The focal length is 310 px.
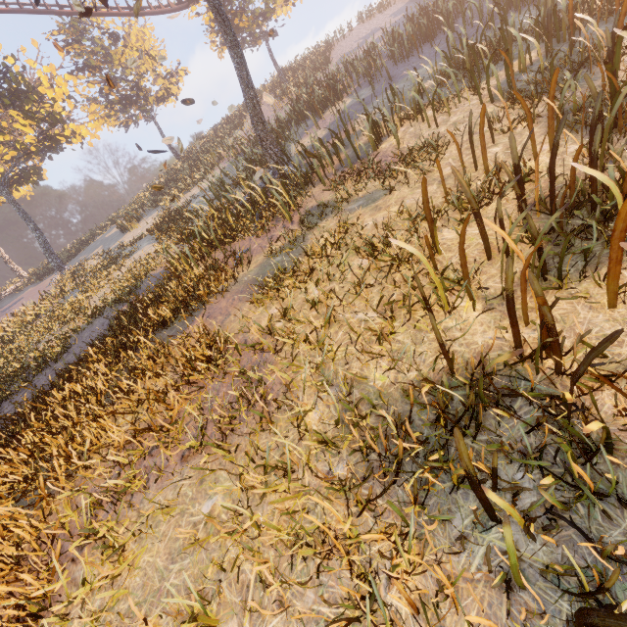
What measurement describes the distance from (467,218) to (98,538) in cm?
515

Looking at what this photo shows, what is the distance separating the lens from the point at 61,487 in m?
4.57

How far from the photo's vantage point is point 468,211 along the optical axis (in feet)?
14.6

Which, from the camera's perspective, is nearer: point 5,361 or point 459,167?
point 459,167

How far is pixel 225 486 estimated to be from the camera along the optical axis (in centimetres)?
333

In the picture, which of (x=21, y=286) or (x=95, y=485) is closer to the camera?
(x=95, y=485)

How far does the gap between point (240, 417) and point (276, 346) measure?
3.52 ft

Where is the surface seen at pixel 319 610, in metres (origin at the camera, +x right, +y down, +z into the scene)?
(0.05, 2.12, 2.23)

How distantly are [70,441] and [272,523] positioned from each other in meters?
4.68

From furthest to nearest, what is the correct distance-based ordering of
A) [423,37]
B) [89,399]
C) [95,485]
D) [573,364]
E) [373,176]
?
1. [423,37]
2. [373,176]
3. [89,399]
4. [95,485]
5. [573,364]

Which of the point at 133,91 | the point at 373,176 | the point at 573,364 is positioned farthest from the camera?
the point at 133,91

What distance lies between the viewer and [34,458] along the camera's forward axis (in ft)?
17.1

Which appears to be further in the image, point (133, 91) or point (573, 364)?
point (133, 91)

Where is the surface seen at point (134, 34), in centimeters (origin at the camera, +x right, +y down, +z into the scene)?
(-1677, -2614, 2941)

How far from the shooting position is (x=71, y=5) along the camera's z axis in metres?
25.6

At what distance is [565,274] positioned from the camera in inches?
122

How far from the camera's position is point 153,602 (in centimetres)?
287

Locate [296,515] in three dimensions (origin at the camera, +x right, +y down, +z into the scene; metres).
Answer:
(-0.15, 1.78, 2.76)

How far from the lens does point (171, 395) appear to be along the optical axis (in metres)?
4.47

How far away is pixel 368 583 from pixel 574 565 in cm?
120

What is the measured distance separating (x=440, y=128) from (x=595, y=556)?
28.1 ft

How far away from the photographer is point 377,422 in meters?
2.97

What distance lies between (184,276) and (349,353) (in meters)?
5.82
